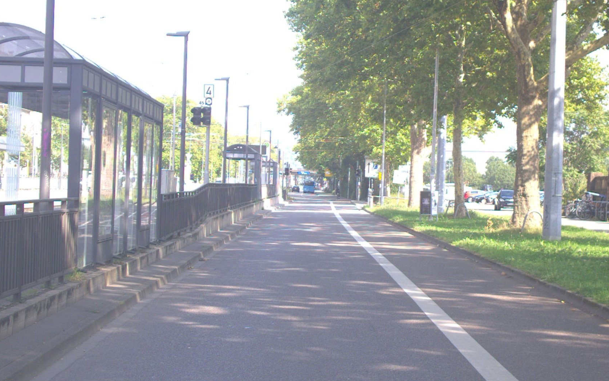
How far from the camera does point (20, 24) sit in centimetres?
1479

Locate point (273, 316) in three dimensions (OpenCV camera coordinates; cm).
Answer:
(-36, 141, 1400)

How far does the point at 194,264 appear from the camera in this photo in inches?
839

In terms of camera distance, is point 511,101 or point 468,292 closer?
point 468,292

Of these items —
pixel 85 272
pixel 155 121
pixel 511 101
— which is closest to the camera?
pixel 85 272

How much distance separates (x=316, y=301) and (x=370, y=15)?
117 ft

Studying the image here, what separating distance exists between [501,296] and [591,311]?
1.75m

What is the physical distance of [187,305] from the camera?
596 inches

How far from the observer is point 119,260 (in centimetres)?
1743

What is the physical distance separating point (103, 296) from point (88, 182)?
53.4 inches

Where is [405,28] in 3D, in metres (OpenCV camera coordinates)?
(3.57, -5.69, 43.91)

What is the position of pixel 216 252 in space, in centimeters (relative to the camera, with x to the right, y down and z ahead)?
(-184, 130, 2587)

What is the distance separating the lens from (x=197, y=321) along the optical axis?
1336 centimetres

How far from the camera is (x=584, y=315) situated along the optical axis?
14563mm

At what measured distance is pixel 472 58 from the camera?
2116 inches

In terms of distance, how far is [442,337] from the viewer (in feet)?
39.9

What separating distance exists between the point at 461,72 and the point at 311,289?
33.4m

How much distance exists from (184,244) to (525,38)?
53.8ft

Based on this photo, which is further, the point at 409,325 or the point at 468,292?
the point at 468,292

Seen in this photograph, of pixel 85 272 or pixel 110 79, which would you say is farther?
pixel 110 79

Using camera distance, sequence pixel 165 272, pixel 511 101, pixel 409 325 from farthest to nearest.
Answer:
pixel 511 101 > pixel 165 272 > pixel 409 325

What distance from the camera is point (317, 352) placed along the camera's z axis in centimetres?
1101

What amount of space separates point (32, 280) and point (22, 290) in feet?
1.25
